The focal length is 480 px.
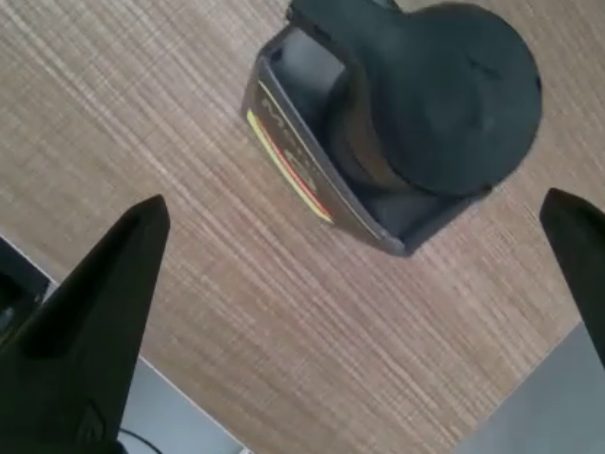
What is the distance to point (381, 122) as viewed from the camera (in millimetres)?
77

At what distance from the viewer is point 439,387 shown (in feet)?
0.776

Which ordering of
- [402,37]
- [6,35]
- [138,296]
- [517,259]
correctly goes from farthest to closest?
[517,259]
[6,35]
[138,296]
[402,37]

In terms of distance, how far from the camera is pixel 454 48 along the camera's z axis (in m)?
0.074

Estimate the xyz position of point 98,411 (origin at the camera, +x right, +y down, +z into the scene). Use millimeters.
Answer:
(-35, 32, 82)

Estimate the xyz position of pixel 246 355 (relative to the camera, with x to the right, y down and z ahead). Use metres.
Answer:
(-0.026, 0.059, 0.218)

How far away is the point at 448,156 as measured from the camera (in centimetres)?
7.6

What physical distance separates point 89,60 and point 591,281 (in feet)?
0.623

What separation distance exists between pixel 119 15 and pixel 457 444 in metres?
0.256

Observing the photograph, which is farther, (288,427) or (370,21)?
(288,427)

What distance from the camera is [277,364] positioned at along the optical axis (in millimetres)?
221

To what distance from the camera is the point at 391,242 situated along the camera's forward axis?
11.8 centimetres

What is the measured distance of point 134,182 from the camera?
0.200 m

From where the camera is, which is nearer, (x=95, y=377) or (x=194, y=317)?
(x=95, y=377)

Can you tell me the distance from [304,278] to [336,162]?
11.5 cm

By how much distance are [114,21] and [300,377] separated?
173 millimetres

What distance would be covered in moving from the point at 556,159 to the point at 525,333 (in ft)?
0.294

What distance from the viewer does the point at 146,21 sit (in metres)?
0.193

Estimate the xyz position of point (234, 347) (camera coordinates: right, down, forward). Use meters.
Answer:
(-0.031, 0.054, 0.216)

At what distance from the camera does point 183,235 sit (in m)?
0.206

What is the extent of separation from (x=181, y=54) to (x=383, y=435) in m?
0.201

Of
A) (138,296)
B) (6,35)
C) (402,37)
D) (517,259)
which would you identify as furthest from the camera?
(517,259)

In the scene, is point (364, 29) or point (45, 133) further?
point (45, 133)
